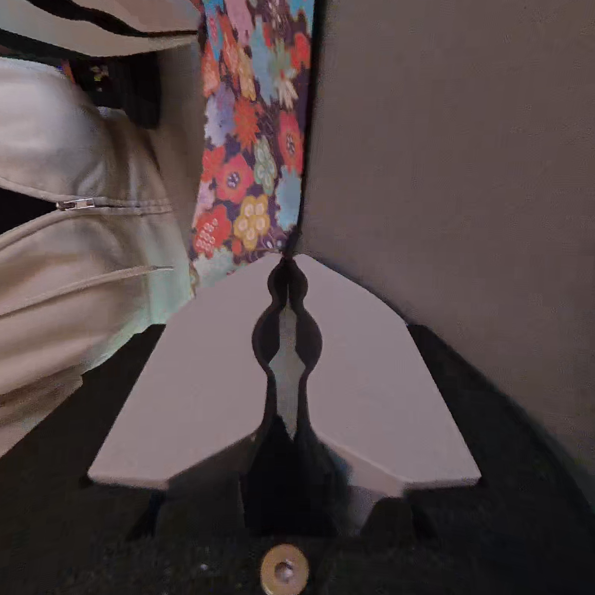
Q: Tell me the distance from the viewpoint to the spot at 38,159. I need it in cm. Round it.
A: Around 34 cm.
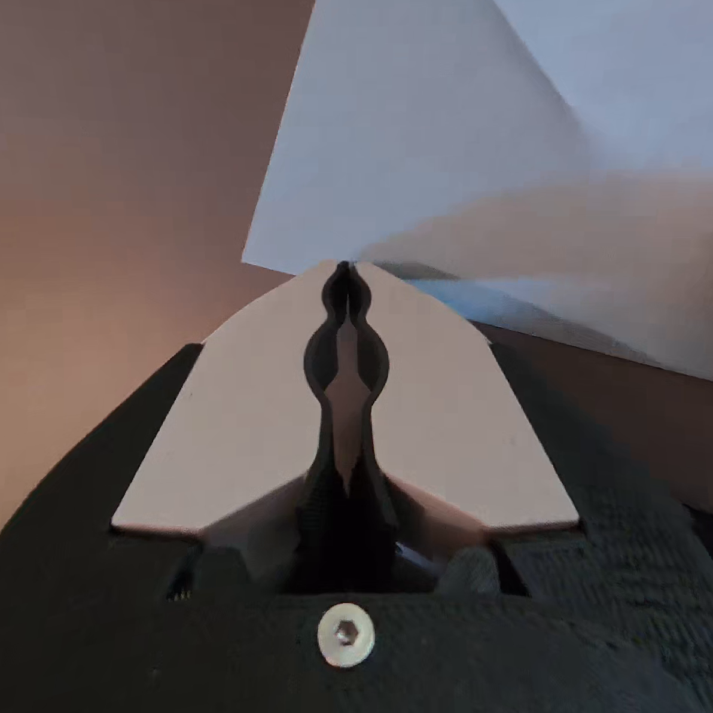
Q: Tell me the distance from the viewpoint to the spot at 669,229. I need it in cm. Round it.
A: Around 14 cm.
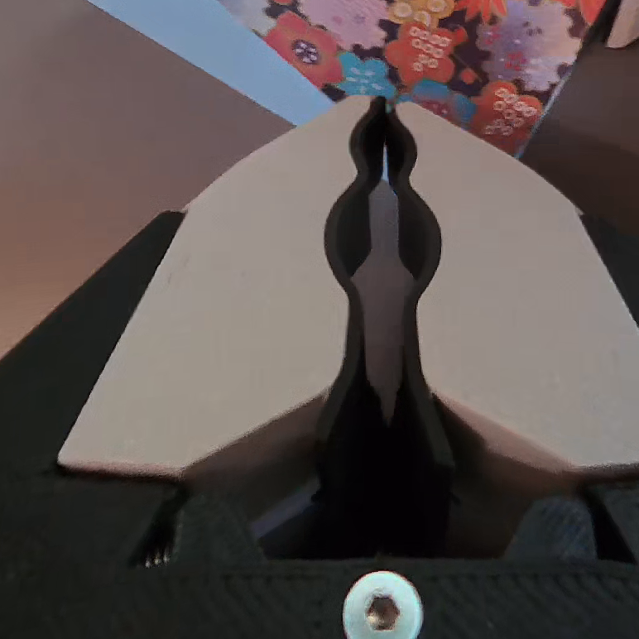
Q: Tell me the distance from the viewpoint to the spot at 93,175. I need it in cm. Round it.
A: Around 17 cm.
